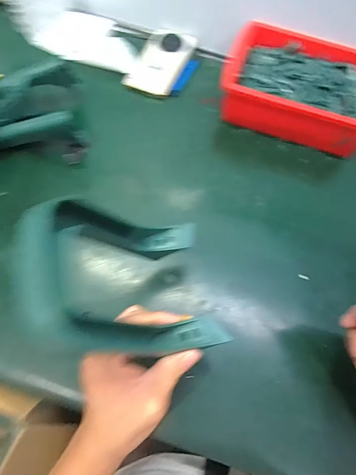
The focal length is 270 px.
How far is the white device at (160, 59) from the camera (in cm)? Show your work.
Endpoints: (184, 33), (146, 93)
True span ≈ 13.1 cm
Span in the image = √((184 − 146)² + (93 − 33)²) = 71 px
Depth = focal length × true span / span in the image = 270 × 13.1 / 71 = 49.8 cm
